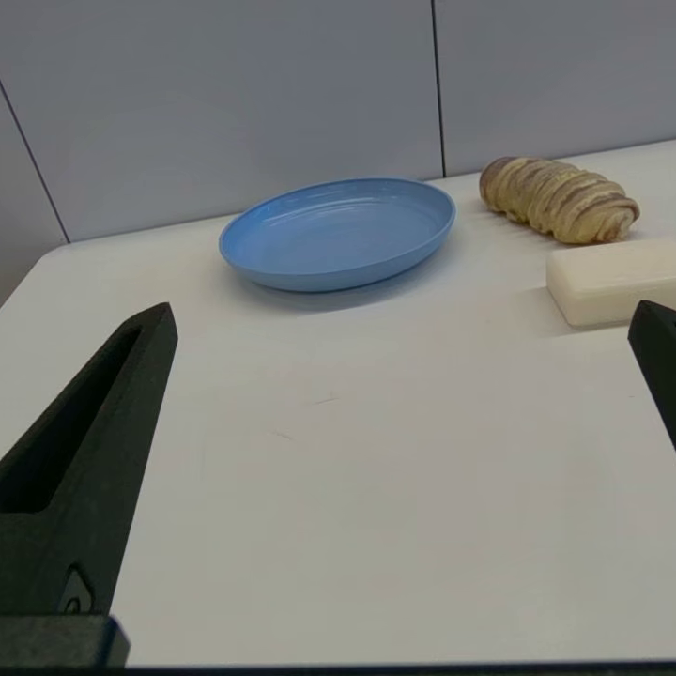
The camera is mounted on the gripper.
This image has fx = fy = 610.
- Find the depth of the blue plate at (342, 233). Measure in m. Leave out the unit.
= 0.548
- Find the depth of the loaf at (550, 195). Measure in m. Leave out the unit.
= 0.474
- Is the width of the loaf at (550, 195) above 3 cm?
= Yep
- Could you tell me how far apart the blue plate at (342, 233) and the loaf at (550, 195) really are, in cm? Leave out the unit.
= 18.3
